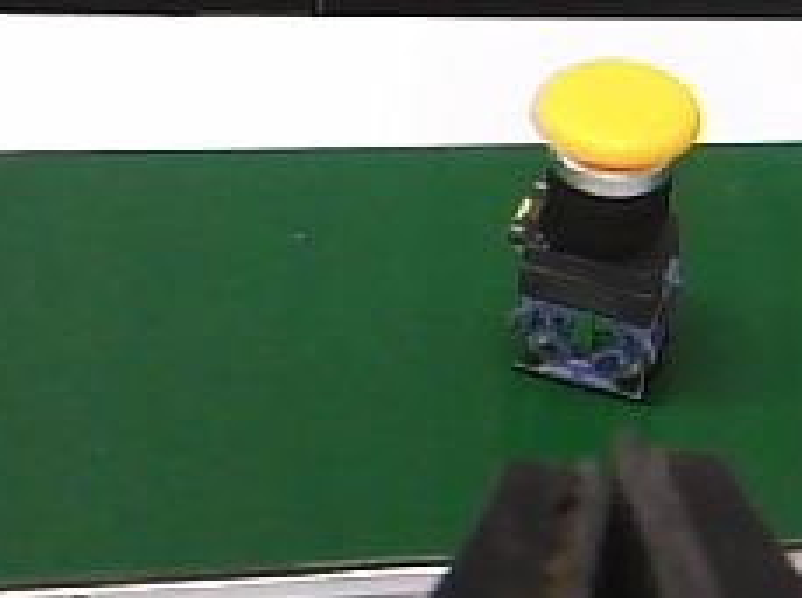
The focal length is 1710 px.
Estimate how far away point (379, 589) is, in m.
0.366
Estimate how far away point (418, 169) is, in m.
0.475
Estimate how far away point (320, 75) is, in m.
0.627
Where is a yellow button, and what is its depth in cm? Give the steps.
Pixel: (614, 113)
Endpoints: (534, 115), (698, 115)
Span in pixels = 698 - 534 = 164 px
Actual span ≈ 3.6 cm
Depth = focal length · actual span / span in pixels = 1710 · 3.6 / 164 = 37.5 cm
